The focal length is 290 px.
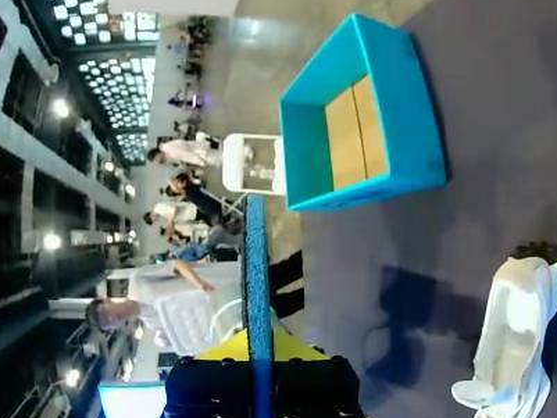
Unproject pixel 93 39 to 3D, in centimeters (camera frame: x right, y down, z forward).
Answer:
(-444.9, -426.0, 523.9)

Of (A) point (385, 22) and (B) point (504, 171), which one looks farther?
(A) point (385, 22)

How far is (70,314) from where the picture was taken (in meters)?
5.106

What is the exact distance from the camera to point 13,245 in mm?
3981

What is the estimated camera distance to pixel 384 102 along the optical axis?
1.276ft

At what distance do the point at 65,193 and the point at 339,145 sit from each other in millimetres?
7552

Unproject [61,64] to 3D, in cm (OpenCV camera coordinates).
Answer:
(-523.3, -365.4, 506.2)

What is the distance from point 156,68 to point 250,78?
3.799 m

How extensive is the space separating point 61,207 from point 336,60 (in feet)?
24.569

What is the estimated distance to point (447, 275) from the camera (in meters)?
0.422

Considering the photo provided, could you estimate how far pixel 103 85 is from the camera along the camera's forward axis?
6097 mm

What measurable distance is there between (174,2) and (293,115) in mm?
5804

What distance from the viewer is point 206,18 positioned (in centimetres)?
586.2

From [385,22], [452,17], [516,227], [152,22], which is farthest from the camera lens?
[152,22]

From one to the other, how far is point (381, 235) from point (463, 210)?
0.218 metres

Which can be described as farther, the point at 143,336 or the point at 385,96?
the point at 143,336

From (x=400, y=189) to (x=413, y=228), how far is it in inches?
3.46

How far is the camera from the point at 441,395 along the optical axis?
0.390m

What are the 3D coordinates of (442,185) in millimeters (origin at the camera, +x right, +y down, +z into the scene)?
(275, -42, 435)

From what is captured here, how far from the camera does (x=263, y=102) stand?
362.2 centimetres

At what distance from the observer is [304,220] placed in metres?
0.940

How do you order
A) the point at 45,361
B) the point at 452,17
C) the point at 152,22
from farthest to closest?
the point at 152,22, the point at 45,361, the point at 452,17

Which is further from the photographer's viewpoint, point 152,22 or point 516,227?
point 152,22
